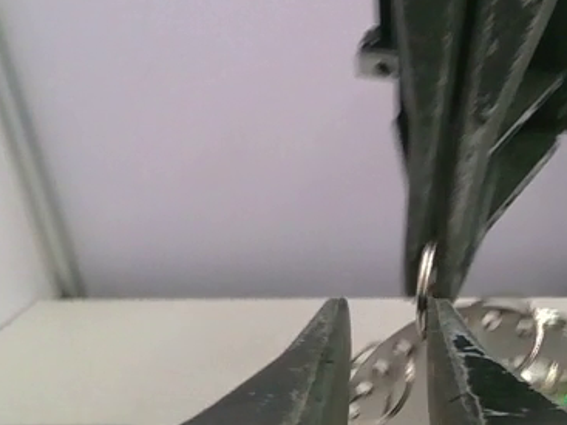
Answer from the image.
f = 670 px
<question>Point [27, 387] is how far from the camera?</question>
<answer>73.8 cm.</answer>
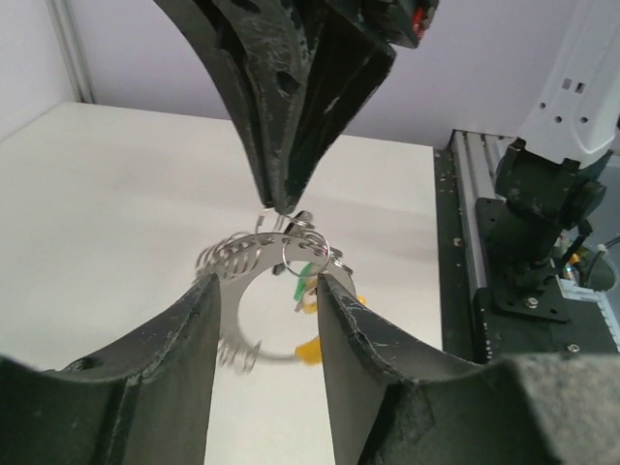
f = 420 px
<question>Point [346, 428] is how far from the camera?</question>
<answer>9.3 cm.</answer>
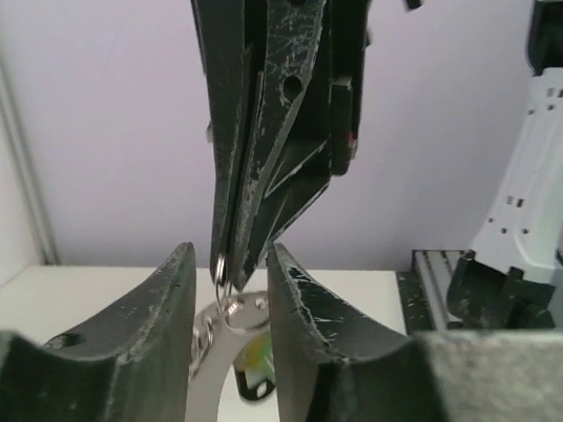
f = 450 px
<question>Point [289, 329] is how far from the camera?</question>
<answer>8.8 cm.</answer>
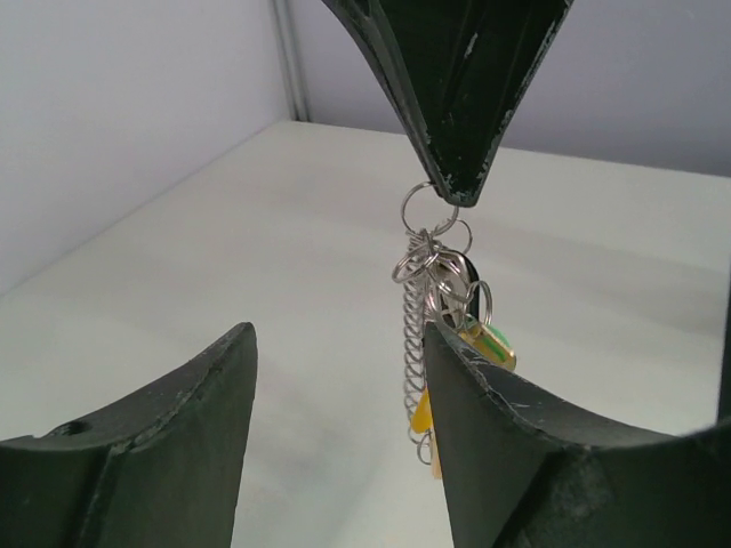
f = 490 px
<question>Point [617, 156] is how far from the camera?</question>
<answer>70.3 cm.</answer>
